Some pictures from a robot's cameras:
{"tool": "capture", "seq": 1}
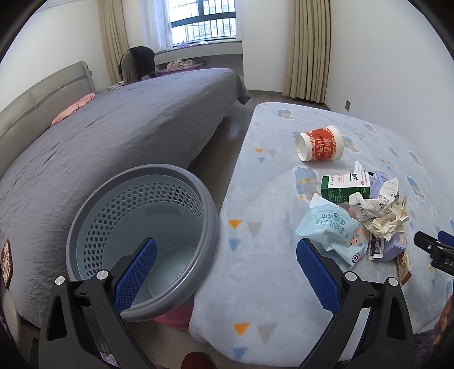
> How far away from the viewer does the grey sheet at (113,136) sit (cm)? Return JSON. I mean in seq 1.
{"estimate_cm": 42}
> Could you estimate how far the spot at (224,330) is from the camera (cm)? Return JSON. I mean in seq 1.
{"estimate_cm": 14}
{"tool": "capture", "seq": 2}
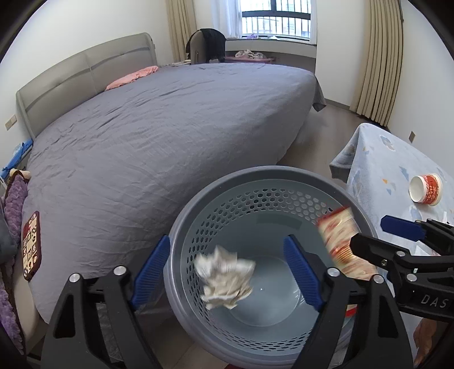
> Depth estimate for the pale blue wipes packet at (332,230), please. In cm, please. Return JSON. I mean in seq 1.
{"estimate_cm": 17}
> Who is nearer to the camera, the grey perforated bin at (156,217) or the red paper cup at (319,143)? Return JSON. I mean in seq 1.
{"estimate": "red paper cup"}
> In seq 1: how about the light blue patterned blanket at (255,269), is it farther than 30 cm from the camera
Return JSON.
{"estimate": false}
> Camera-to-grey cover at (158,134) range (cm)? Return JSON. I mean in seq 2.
{"estimate_cm": 34}
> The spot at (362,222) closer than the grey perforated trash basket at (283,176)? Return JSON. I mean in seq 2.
{"estimate": true}
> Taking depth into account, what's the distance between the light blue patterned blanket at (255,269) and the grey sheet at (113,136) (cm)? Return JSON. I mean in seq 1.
{"estimate_cm": 50}
